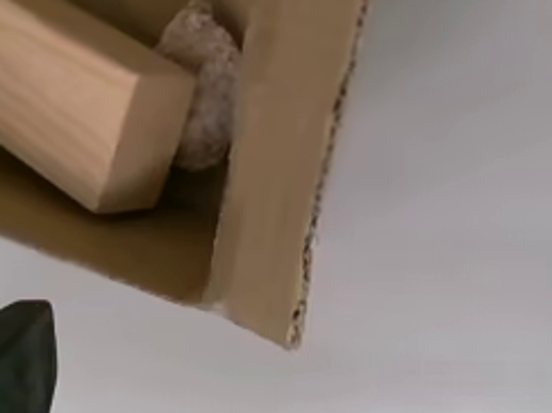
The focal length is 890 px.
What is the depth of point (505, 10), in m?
0.350
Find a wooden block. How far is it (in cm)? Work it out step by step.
Location: (55, 87)
Endpoints: (14, 154), (93, 16)
Span in pixels = √((93 − 14)² + (154 − 16)²) = 159 px
Physical span ≈ 6.6 cm
Depth = focal length × physical span ÷ span in pixels = 890 × 6.6 ÷ 159 = 36.9 cm
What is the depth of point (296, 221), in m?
0.219
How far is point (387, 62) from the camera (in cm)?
36.9
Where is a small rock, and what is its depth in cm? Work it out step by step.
Location: (203, 82)
Endpoints: (191, 1), (216, 165)
Span in pixels = √((216 − 191)² + (165 − 1)²) = 166 px
Physical span ≈ 7.0 cm
Depth = focal length × physical span ÷ span in pixels = 890 × 7.0 ÷ 166 = 37.5 cm
